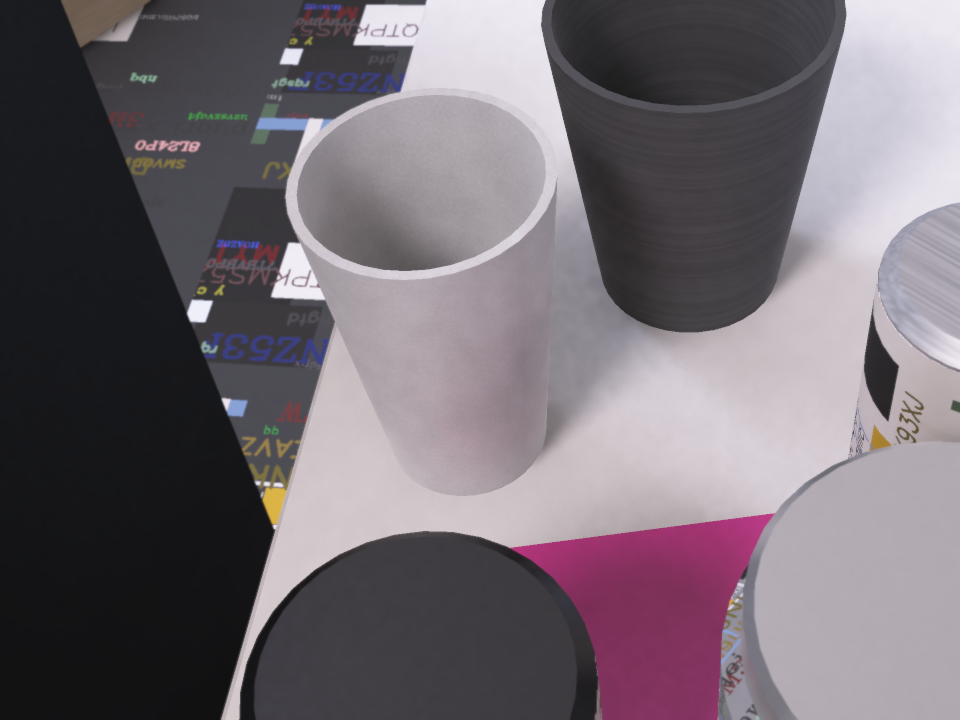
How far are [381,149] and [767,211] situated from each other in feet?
0.40

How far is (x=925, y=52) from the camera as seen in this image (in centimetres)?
56.0

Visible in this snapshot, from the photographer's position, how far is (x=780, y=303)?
0.49 meters

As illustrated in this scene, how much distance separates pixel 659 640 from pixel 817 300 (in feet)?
0.46

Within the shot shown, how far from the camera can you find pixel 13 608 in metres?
0.67

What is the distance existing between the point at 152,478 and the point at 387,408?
435mm

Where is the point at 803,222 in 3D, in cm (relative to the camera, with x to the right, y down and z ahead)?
(11.5, -4.9, 50.9)

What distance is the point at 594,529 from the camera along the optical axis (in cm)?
43.8

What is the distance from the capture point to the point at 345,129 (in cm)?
39.8

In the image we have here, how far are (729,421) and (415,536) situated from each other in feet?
0.57

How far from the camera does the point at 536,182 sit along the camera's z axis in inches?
15.55

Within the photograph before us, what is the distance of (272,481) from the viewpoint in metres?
1.23

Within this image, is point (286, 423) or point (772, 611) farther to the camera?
point (286, 423)

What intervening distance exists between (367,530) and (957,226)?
208 millimetres

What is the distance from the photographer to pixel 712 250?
44.4cm

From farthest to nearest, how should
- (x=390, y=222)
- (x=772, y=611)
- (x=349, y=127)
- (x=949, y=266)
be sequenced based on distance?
(x=390, y=222) > (x=349, y=127) > (x=949, y=266) > (x=772, y=611)

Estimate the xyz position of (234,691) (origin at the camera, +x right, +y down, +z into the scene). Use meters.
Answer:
(-0.072, 0.097, 0.416)

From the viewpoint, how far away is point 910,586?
254 mm

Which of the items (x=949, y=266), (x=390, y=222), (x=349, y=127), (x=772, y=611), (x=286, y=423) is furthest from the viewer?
(x=286, y=423)

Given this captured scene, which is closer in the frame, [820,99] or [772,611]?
[772,611]

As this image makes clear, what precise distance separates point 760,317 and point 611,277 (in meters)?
0.05

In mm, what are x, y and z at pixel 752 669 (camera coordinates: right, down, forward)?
(48, 54, 251)

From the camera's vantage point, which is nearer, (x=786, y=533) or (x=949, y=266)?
(x=786, y=533)
